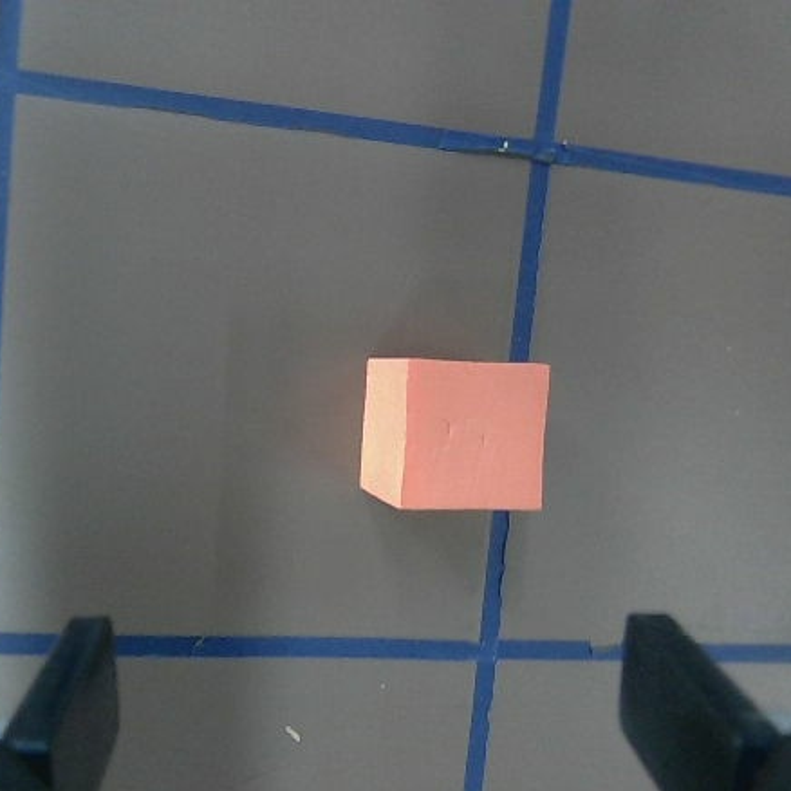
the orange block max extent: 3 in
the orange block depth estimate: 12 in
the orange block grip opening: 2 in
